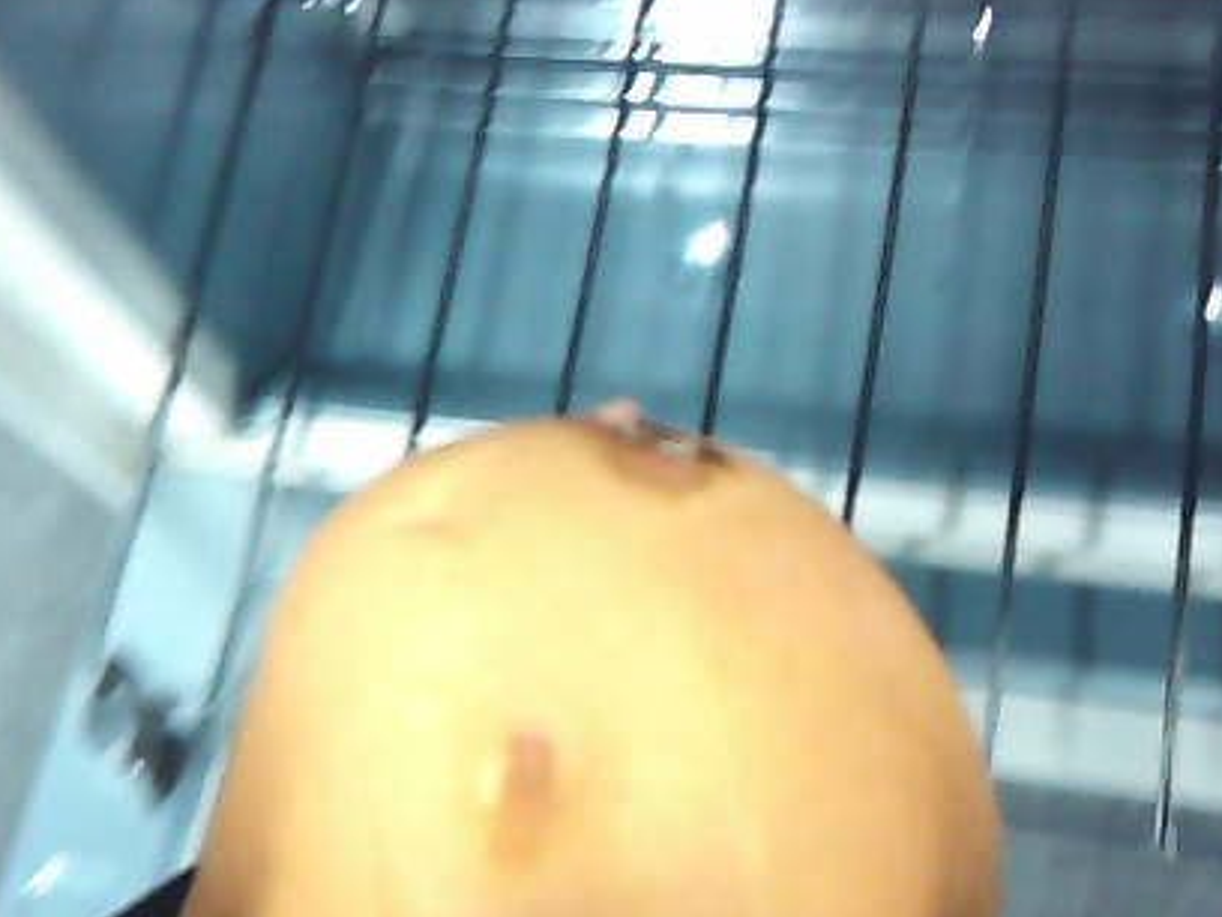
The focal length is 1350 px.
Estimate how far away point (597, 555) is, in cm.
8.2
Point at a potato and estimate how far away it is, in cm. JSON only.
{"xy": [579, 888], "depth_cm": 7.6}
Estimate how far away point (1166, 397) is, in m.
0.25
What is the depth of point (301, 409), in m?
0.25
